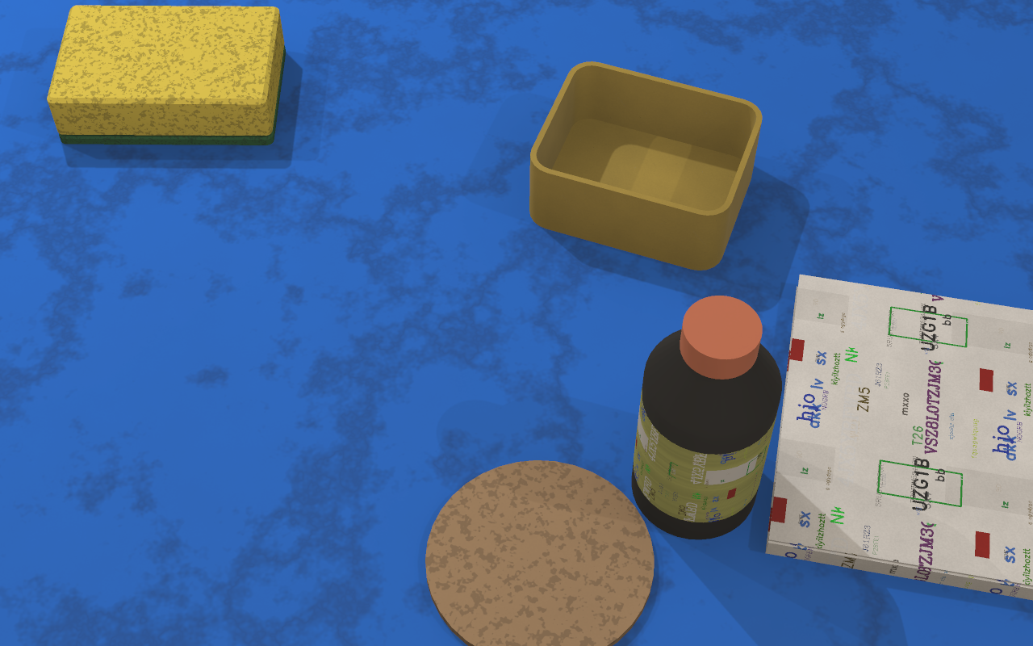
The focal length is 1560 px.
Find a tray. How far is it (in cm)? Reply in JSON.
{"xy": [646, 158], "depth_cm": 78.9}
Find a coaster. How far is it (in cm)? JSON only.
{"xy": [539, 558], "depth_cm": 65.2}
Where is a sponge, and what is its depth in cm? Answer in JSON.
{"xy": [169, 75], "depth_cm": 78.2}
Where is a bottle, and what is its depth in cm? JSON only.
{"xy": [705, 421], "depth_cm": 59.6}
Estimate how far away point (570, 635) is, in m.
0.631
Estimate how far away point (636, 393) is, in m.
0.707
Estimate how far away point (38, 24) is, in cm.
85.1
